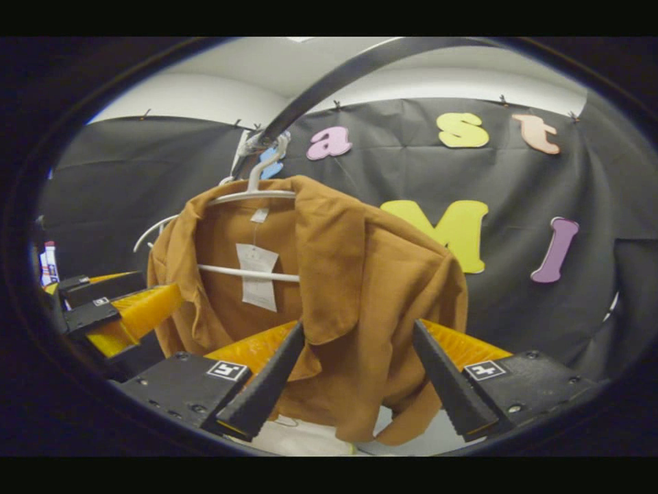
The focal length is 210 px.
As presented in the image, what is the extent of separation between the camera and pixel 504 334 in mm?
470

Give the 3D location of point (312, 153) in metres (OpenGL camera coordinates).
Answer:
(-0.084, 0.462, -0.809)

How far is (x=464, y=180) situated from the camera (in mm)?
530

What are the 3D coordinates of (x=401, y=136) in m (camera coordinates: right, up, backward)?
(0.244, 0.470, -0.621)

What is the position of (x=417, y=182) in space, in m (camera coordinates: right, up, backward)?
(0.288, 0.254, -0.619)

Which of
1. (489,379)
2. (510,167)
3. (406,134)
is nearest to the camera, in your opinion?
(489,379)

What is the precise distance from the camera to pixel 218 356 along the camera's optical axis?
0.08 m

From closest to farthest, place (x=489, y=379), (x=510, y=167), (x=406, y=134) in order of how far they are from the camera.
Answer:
(x=489, y=379) → (x=510, y=167) → (x=406, y=134)

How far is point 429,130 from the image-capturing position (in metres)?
0.56

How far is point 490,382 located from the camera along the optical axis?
0.135 feet

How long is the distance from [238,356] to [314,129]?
0.99 m

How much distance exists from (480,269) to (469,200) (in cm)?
25.8

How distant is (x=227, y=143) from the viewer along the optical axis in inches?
33.50

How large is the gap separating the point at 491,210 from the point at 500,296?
325mm

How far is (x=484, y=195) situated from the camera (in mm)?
498

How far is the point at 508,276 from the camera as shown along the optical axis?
46.5cm

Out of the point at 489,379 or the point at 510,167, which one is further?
the point at 510,167

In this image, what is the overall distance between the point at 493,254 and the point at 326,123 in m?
0.89

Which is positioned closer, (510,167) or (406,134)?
(510,167)

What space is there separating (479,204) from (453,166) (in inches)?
6.65

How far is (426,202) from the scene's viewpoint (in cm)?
61.4

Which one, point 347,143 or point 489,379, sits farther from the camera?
point 347,143

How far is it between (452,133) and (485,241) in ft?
1.49
